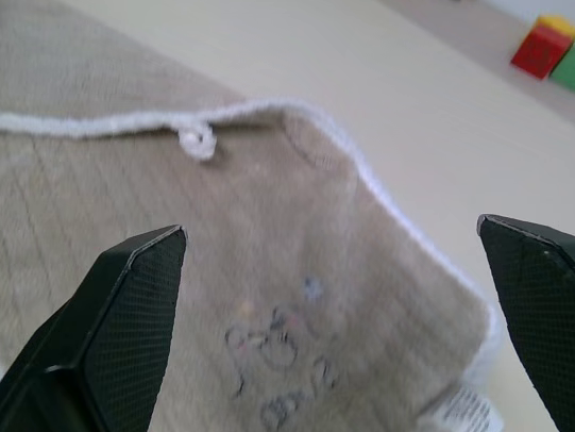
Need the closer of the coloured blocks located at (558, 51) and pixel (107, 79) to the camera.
Pixel (107, 79)

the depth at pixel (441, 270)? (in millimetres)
231 mm

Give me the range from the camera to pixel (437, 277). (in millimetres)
227 mm

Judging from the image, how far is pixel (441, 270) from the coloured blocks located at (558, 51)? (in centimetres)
33.5 cm

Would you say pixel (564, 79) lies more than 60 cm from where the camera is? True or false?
False

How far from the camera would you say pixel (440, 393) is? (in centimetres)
18.5 cm

